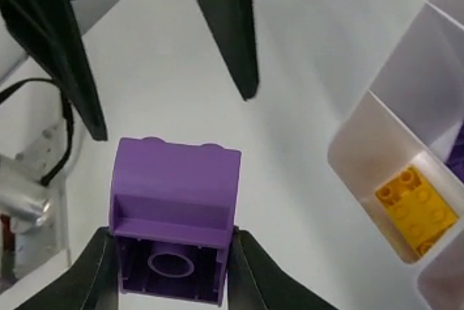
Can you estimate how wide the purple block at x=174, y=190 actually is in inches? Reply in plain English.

Measured across, the purple block at x=174, y=190 comes to 1.2 inches.

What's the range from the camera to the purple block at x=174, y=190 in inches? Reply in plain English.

From the viewpoint of this photo, the purple block at x=174, y=190 is 4.9 inches away.

